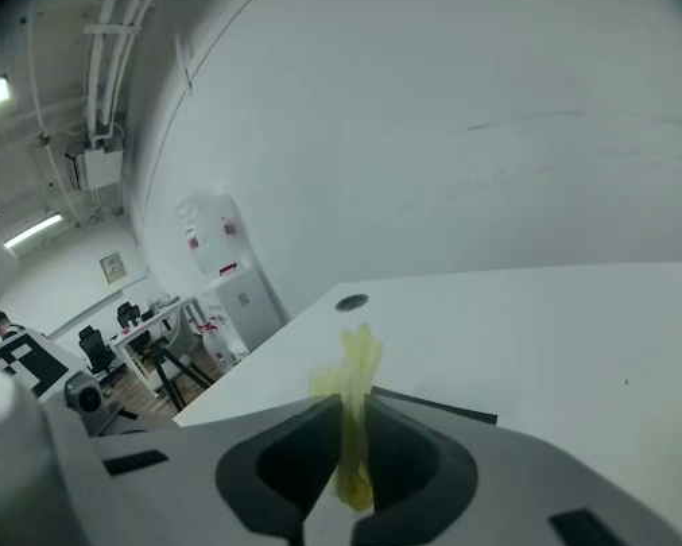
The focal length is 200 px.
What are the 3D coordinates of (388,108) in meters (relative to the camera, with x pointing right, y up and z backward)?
(0.129, 0.484, -0.506)

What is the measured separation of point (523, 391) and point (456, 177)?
1.793ft

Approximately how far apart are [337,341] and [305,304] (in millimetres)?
776

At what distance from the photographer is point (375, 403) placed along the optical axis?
3.45 inches

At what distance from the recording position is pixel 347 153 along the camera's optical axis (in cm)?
62.8

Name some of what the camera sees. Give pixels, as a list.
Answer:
- cloth (357, 406)

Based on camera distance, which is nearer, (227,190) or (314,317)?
(314,317)

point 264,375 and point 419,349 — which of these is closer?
point 419,349

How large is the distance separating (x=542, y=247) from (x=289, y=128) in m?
0.93

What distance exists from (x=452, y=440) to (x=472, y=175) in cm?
60.5

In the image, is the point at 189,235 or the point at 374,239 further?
the point at 189,235

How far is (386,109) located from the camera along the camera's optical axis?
20.14 inches

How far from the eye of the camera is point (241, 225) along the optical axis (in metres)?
1.08

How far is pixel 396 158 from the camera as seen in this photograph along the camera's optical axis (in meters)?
0.55

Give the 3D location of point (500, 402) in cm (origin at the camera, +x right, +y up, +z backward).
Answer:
(12.4, -9.9, -11.2)

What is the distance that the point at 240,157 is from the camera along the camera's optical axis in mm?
895

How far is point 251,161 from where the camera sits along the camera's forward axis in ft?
2.85

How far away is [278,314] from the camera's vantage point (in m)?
1.21
